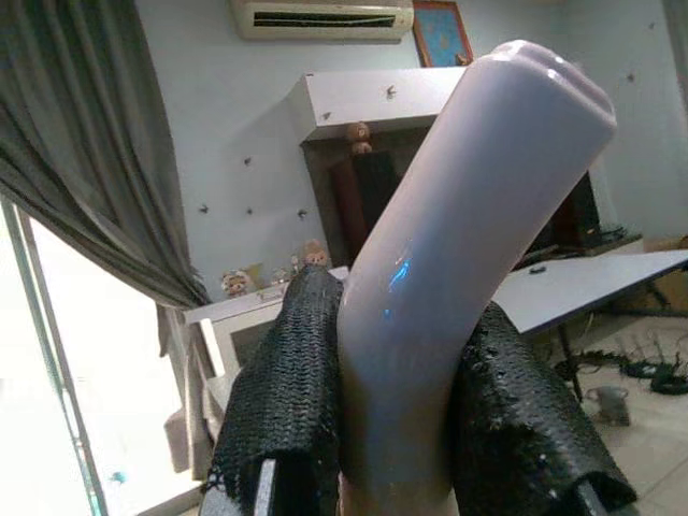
- How much distance separates the camera from point (x=382, y=282) in cm? Just the number.
= 6.8
- What's the distance from my viewpoint to point (x=428, y=484) in cm? Just the number.
= 7.2
- Estimate the real-world distance between point (x=382, y=266) and point (x=428, y=484). Report lengths in cm. Just the number.
= 3.7
- Find the distance between point (x=307, y=318) and the camera. Report lengths in cm. Just the number.
= 7.2
- Estimate how far from the lens point (x=372, y=463) is. Report lengths in cm. Just the number.
= 7.2
- How far is point (x=374, y=239) from where the picture was taken in cm? Just the number.
= 7.4
- Find the distance between point (x=382, y=266) and the camera. Report lengths in cm. Just the number.
= 6.9
- Tell me the distance from the camera to point (x=431, y=249). Report lengths in cm. Just the number.
= 6.5
